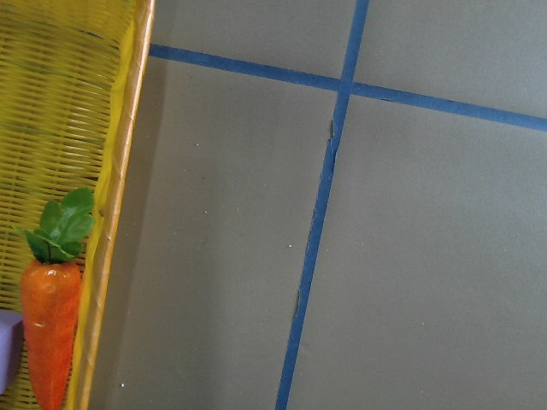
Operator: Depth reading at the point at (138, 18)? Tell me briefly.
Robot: Somewhere near 261 mm.
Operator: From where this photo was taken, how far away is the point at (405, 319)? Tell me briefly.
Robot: 350 mm, roughly.
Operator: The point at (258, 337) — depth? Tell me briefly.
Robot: Around 349 mm.
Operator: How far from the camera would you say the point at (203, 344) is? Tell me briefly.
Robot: That's 349 mm.
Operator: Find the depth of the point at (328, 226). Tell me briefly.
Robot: Depth: 340 mm.
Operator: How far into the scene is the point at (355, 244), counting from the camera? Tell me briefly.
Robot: Roughly 342 mm.
